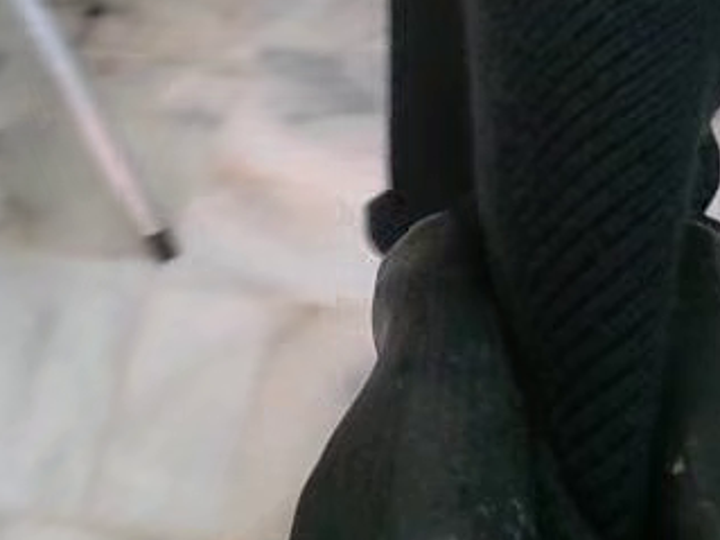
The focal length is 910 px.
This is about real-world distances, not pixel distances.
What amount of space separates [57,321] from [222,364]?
0.620 ft

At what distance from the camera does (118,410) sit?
90.1 centimetres

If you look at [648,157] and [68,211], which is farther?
[68,211]

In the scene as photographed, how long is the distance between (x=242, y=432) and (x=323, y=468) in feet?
2.675

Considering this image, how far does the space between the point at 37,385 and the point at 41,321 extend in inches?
2.76

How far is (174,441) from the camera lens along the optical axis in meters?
0.873

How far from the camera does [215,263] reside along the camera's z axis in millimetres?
965

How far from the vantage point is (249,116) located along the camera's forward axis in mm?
1068

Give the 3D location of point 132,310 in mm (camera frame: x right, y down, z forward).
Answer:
(-227, 40, 956)

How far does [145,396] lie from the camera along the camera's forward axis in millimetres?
903

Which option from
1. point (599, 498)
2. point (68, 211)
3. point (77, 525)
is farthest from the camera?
point (68, 211)

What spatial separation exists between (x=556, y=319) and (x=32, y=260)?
1.020 meters

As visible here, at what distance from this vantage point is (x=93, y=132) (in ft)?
3.022

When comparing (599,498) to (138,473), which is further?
(138,473)

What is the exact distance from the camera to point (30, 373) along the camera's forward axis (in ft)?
3.091

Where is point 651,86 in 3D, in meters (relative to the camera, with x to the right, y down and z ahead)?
(0.020, -0.013, 0.060)

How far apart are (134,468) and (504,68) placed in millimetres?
856

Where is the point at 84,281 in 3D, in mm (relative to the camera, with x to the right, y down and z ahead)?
(-282, 11, 987)

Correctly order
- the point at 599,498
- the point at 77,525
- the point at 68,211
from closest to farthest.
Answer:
1. the point at 599,498
2. the point at 77,525
3. the point at 68,211

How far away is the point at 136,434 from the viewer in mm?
885

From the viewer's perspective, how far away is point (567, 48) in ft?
0.199

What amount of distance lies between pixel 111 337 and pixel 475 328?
3.007ft
